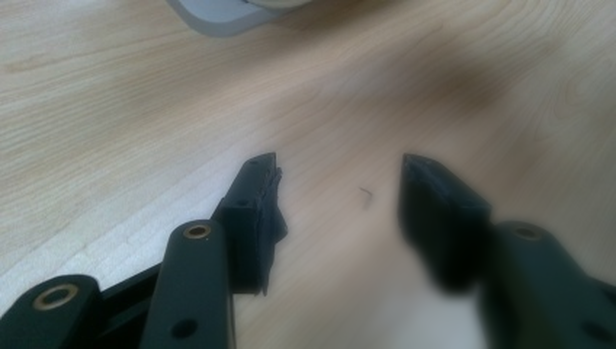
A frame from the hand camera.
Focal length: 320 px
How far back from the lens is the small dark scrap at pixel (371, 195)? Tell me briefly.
Its depth is about 196 millimetres.
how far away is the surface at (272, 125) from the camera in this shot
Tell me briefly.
Maybe 196 millimetres.
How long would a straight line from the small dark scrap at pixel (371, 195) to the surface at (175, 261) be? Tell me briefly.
Looks like 148 millimetres.
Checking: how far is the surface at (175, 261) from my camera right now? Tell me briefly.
Approximately 63 millimetres.
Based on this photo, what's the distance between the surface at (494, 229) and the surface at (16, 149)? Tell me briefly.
approx 201 millimetres
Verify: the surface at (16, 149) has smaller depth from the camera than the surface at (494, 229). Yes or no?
No.
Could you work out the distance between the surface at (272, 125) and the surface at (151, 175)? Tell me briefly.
~74 millimetres
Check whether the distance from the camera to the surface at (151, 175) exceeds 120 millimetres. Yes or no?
Yes.
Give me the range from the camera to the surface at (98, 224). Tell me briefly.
148 millimetres or so.
